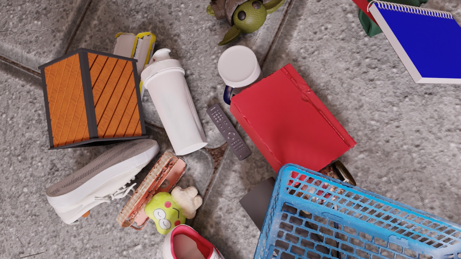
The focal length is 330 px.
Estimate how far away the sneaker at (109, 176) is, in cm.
68.7
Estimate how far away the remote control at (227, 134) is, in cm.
71.3
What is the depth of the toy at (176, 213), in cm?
68.9
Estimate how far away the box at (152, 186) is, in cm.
70.2
